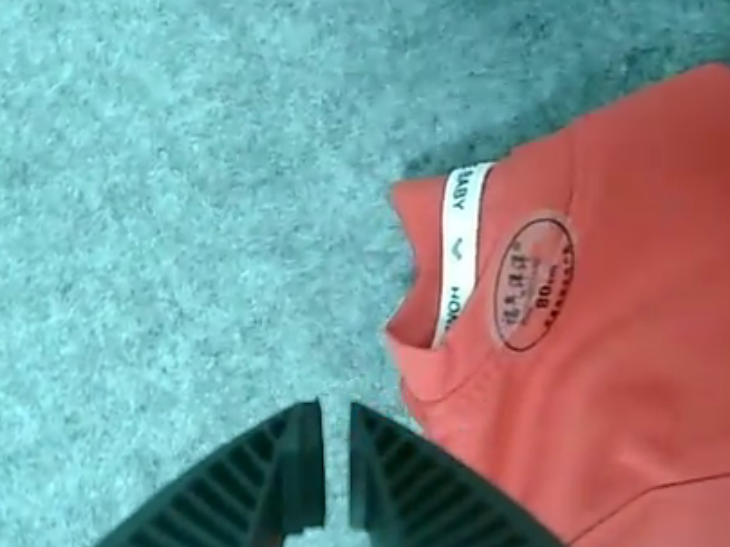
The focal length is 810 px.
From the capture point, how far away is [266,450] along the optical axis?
12.0cm

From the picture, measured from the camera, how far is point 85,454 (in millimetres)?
253

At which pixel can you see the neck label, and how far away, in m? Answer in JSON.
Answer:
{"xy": [458, 257], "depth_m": 0.212}

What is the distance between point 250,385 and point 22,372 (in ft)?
0.240

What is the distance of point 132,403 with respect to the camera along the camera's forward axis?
248 mm

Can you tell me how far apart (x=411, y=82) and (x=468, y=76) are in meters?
0.016

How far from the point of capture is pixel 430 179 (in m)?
0.222

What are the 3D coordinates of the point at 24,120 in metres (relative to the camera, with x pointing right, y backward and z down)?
(-0.100, -0.242, -0.045)

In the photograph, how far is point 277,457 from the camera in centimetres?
11.7

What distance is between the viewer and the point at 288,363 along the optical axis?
238mm

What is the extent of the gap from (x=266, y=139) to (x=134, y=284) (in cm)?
5.9

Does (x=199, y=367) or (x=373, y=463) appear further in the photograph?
(x=199, y=367)

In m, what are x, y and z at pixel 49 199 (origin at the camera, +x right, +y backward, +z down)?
(-0.094, -0.244, -0.022)

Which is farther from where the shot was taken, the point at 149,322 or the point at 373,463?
the point at 149,322

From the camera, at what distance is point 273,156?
0.231 meters

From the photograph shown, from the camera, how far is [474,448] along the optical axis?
20.2 cm

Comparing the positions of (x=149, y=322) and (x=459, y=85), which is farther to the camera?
(x=149, y=322)
